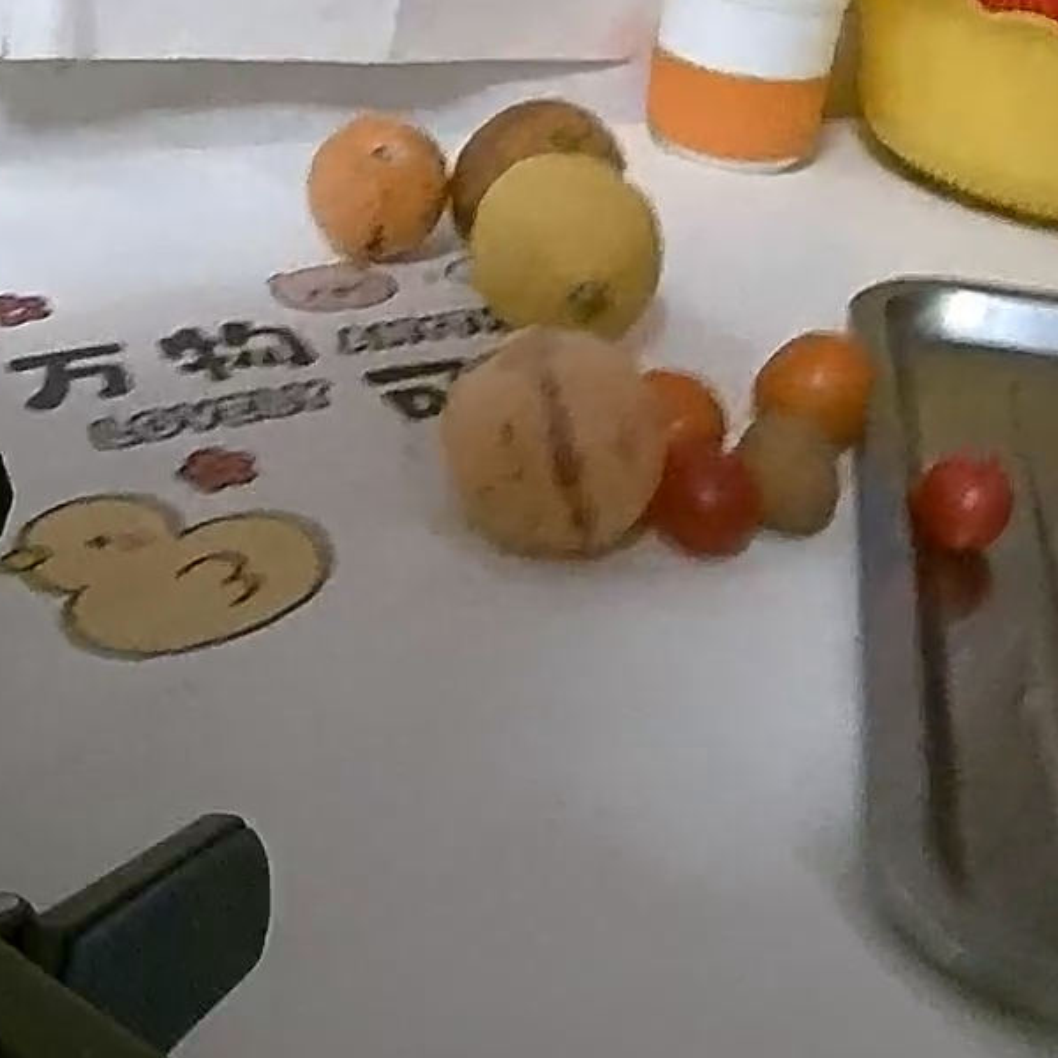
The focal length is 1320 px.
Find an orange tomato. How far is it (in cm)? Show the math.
Pixel: (815, 381)
Edge pixels: (765, 361), (867, 402)
Size in the image = sqrt((867 - 765)**2 + (402 - 361)**2) = 110 px
Physical size ~ 2.9 cm
Depth = focal length * physical size / size in the image = 1320 * 2.9 / 110 = 34.8 cm
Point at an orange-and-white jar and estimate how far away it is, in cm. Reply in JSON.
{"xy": [748, 53], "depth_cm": 52.9}
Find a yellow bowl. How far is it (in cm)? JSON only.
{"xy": [1050, 96], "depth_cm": 51.3}
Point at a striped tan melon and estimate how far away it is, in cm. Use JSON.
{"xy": [547, 443], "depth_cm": 27.6}
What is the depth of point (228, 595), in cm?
26.3
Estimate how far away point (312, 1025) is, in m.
0.18
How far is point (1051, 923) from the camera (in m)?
0.23
